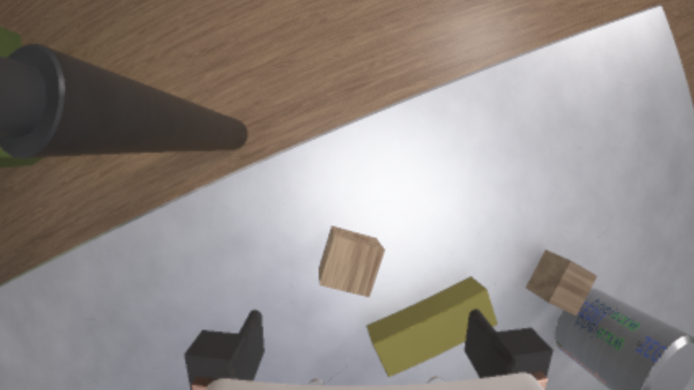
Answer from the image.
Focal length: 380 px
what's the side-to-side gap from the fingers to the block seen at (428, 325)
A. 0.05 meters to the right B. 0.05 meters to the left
A.
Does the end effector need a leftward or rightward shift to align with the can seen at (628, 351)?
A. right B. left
A.
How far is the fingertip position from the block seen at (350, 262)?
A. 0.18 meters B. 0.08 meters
B.
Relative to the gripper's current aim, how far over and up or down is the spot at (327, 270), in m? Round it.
0.02 meters to the left, 0.00 meters up
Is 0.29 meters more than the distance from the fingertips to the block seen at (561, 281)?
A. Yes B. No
A.
